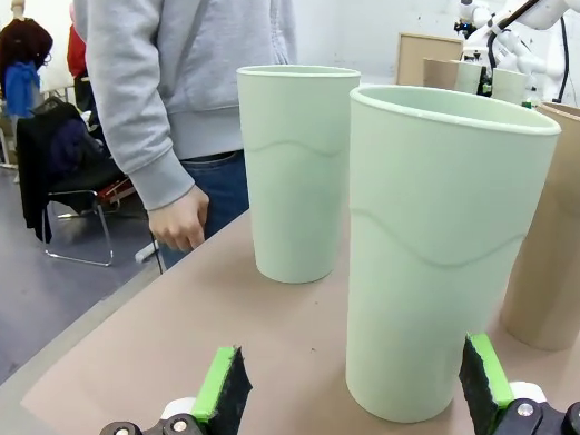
whats closer to the camera pixel column 371, row 327 or pixel column 324, row 102
=> Pixel column 371, row 327.
Distance of pixel column 77, row 210 from the lens?
=> About 238.5 centimeters.
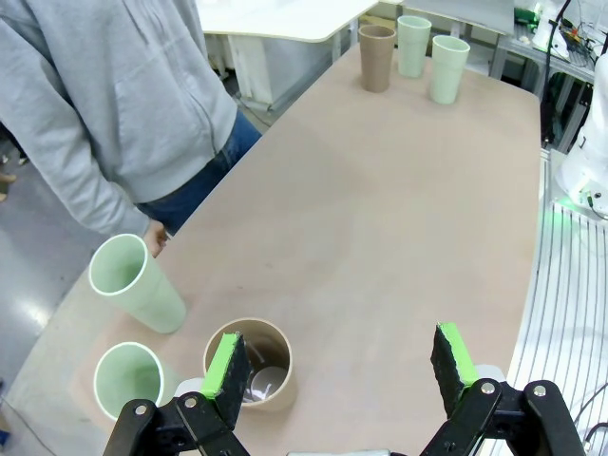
whats closer to the camera pixel column 467, row 107 or pixel column 187, row 399
=> Pixel column 187, row 399.
Distance of pixel column 12, row 275 from the lens?
=> About 164.6 centimeters.
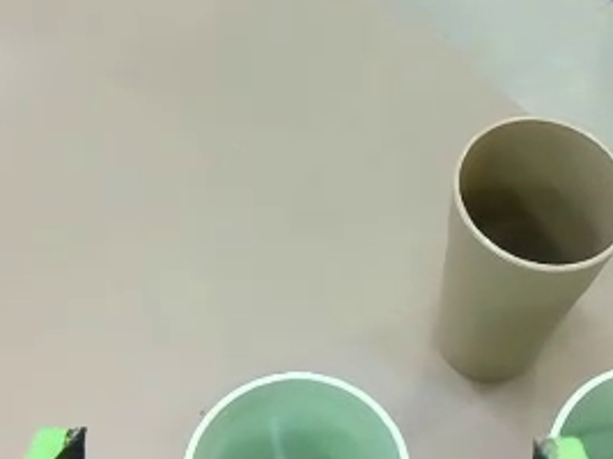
whats closer to the camera pixel column 584, row 347 or pixel column 559, row 81
=> Pixel column 584, row 347.
Distance of pixel column 467, row 134 from the lens?
=> About 59.8 centimeters.
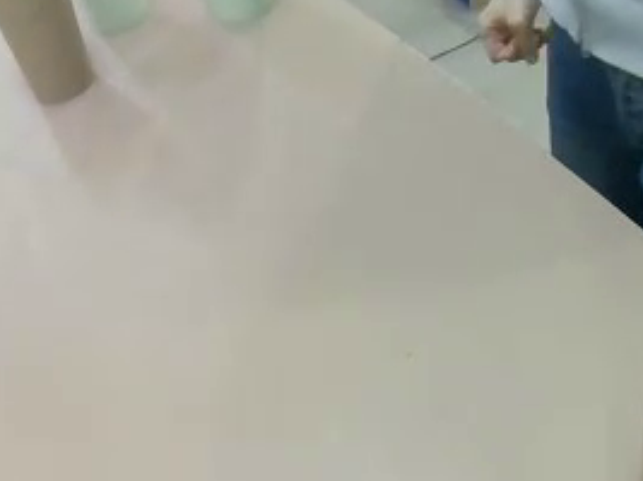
whats closer to the camera pixel column 583, row 75 or pixel column 482, row 419
=> Pixel column 482, row 419.
Distance of pixel column 425, row 174 from the lens?
=> About 71.1 centimeters.
